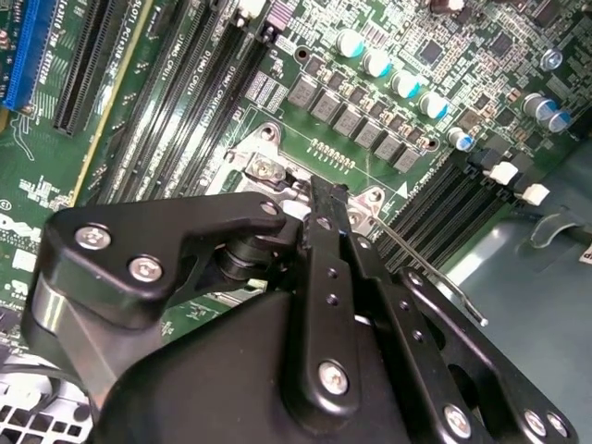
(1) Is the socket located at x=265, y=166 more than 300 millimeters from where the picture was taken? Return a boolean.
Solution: False
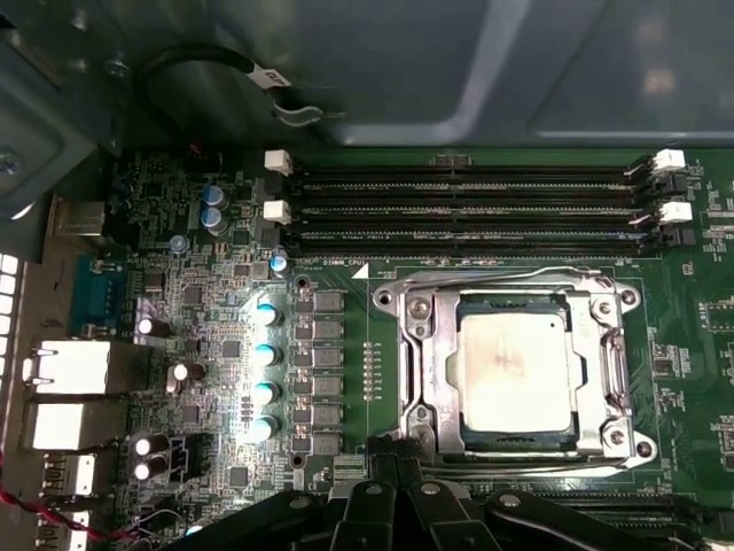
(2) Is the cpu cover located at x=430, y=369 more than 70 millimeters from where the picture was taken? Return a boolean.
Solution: True
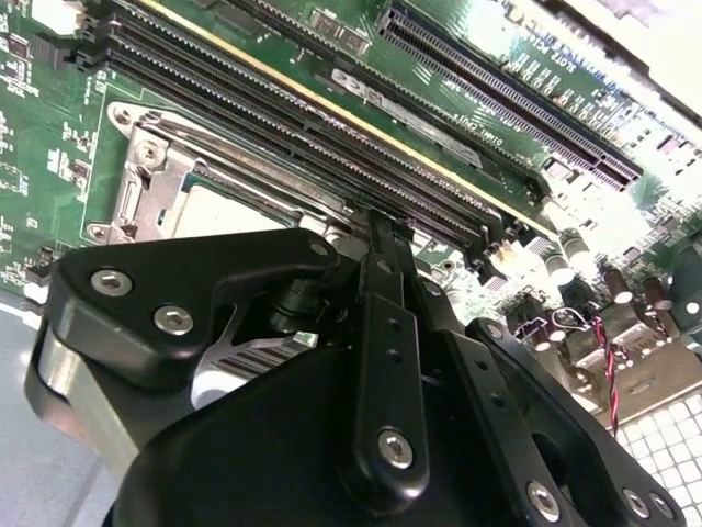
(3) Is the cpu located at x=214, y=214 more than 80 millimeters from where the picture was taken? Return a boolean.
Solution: True
